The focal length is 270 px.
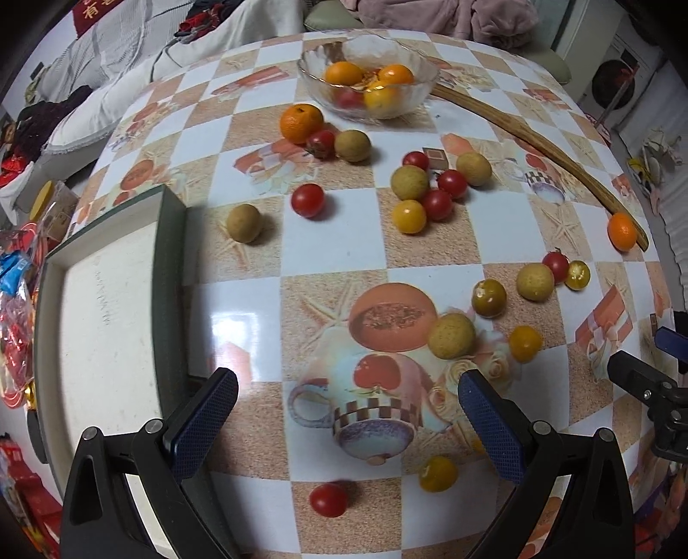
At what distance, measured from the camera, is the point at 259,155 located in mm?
193

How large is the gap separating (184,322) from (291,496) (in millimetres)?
133

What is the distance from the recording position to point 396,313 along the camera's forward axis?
0.503 feet

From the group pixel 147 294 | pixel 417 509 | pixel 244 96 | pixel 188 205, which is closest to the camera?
pixel 417 509

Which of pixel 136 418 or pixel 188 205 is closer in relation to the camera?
pixel 136 418

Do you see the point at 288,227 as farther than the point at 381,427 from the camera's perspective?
Yes

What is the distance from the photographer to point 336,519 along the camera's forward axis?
0.119 meters

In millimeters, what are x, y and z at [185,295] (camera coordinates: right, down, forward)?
(-112, 1, 161)

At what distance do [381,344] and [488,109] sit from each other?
0.260 metres

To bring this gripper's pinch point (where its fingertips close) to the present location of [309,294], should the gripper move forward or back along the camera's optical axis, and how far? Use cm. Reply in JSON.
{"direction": "forward", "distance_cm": 2.8}

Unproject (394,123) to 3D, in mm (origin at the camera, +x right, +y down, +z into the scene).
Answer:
(43, -153, 199)

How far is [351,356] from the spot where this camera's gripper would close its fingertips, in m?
0.017

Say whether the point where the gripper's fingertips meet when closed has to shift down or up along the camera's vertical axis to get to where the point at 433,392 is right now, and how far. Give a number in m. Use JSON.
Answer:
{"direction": "down", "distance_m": 0.022}

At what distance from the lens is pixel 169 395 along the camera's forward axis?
0.386 ft

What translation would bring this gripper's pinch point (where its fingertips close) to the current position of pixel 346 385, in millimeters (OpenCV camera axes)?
(0, 16, 12)

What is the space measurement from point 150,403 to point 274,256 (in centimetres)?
13.8

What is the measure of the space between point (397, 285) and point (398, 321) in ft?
0.071

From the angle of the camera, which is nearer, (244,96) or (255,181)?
(255,181)

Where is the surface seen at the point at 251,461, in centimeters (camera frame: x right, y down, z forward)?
(-5.8, 10.2, 13.1)

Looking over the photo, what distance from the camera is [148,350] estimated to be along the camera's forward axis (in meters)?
0.147

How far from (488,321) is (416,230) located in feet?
0.244

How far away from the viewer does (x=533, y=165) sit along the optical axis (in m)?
0.187

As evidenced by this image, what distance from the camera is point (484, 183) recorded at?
0.168 meters

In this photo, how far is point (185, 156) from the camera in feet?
0.658

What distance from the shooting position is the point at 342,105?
176 millimetres

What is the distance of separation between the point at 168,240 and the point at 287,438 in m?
0.149

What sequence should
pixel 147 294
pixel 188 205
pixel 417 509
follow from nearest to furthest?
1. pixel 417 509
2. pixel 147 294
3. pixel 188 205
